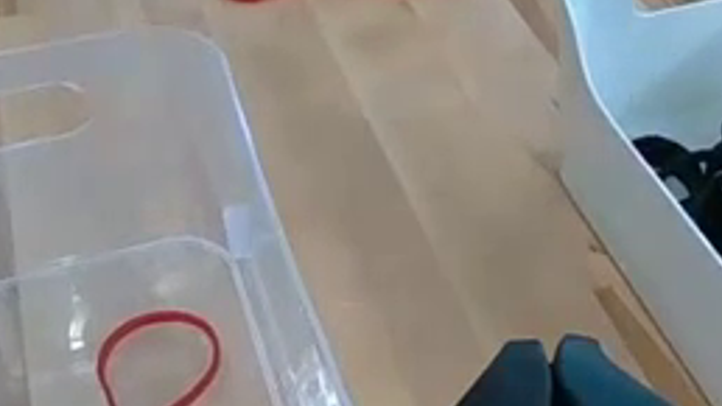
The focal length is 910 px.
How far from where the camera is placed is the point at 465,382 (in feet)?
0.917

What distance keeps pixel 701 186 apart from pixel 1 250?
244mm

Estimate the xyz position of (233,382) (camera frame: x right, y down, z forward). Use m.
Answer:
(-0.038, 0.055, 0.283)

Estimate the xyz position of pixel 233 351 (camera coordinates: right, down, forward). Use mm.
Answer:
(-39, 47, 291)

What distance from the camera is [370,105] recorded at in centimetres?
37.4

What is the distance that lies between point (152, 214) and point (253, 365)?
0.255ft

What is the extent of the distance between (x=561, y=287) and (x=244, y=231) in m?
0.112

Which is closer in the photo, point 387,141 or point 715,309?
point 715,309

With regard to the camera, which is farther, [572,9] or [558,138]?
[558,138]

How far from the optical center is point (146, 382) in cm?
28.5

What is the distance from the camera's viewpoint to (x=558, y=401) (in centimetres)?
8.3

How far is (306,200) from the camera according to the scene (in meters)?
0.337

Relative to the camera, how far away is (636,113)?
0.344 metres

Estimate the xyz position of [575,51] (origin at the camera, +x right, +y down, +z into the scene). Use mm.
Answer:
(69, -48, 285)

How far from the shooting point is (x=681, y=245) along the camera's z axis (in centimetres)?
25.3

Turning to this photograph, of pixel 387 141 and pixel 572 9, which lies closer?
pixel 572 9

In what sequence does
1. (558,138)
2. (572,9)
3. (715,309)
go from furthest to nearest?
(558,138) → (572,9) → (715,309)

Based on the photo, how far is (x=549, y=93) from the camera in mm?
374

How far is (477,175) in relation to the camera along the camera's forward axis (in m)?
0.343

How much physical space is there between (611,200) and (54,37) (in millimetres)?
253

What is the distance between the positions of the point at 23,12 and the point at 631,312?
11.69 inches

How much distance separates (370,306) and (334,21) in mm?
162

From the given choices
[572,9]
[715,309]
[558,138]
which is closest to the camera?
[715,309]
